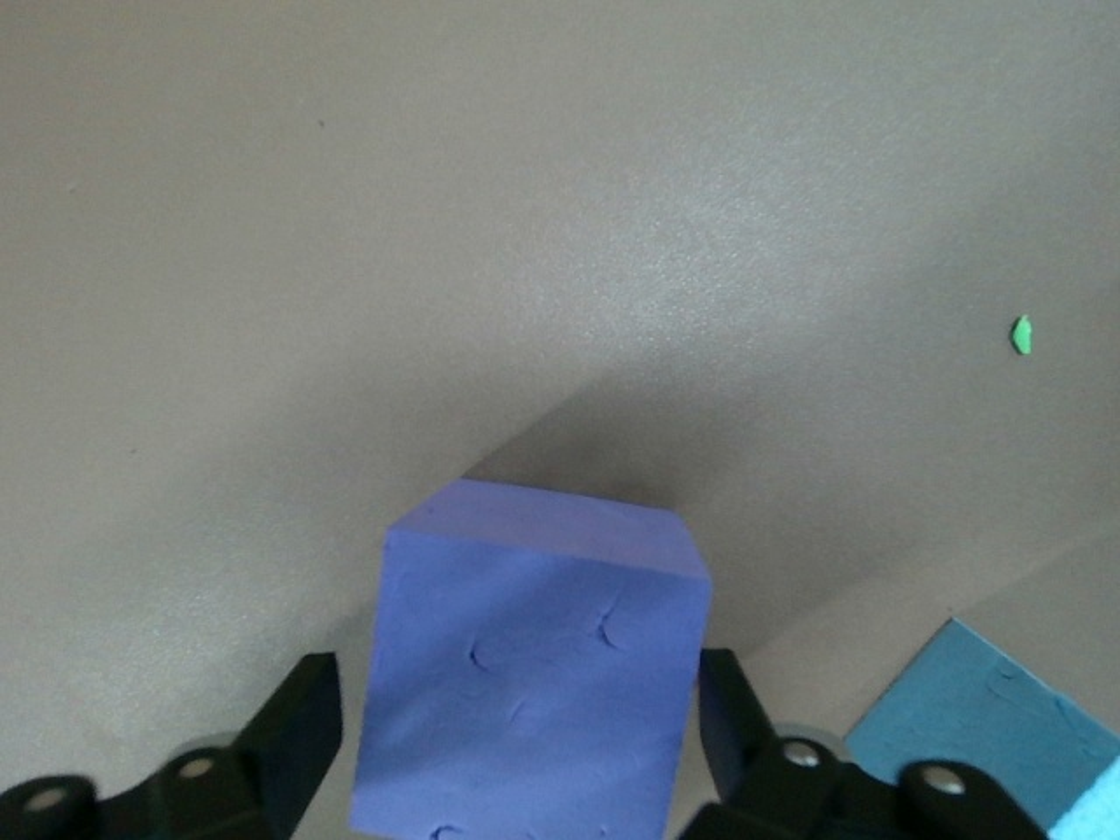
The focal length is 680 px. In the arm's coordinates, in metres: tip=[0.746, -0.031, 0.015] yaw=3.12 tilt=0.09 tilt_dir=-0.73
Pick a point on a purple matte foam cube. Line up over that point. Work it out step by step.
Purple matte foam cube: at (531, 672)
Going straight down, the gripper lands at: (519, 669)
Offset right in the picture ≈ 0.008 m
Offset up in the picture ≈ 0.017 m
Picture right, in the arm's axes = (cos(yaw), sin(yaw)) = (cos(3.12), sin(3.12)) = (-1.000, 0.022)
Picture up, in the arm's axes = (-sin(yaw), cos(yaw)) = (-0.022, -1.000)
Move = offset right · picture right + offset up · picture up = 0.008 · (-1.000, 0.022) + 0.017 · (-0.022, -1.000) = (-0.008, -0.017) m
Goal = tip + move = (0.746, -0.031) + (-0.008, -0.017) = (0.738, -0.048) m
Length of the move = √((-0.008)² + (-0.017)²) = 0.019 m
Lined up to begin with (within 0.02 m)? 0.019 < 0.02, so yes
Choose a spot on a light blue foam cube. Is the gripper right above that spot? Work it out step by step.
Light blue foam cube: at (998, 725)
Going straight down, the gripper lands at: (519, 669)
Offset right in the picture ≈ 0.101 m
Offset up in the picture ≈ -0.003 m
Picture right, in the arm's axes = (cos(yaw), sin(yaw)) = (cos(3.12), sin(3.12)) = (-1.000, 0.022)
Picture up, in the arm's axes = (-sin(yaw), cos(yaw)) = (-0.022, -1.000)
Move = offset right · picture right + offset up · picture up = 0.101 · (-1.000, 0.022) + (-0.003) · (-0.022, -1.000) = (-0.101, 0.005) m
Goal = tip + move = (0.746, -0.031) + (-0.101, 0.005) = (0.645, -0.026) m
Length of the move = √((-0.101)² + 0.005²) = 0.101 m
Lined up (within 0.02 m)? 0.101 ≥ 0.02, so no
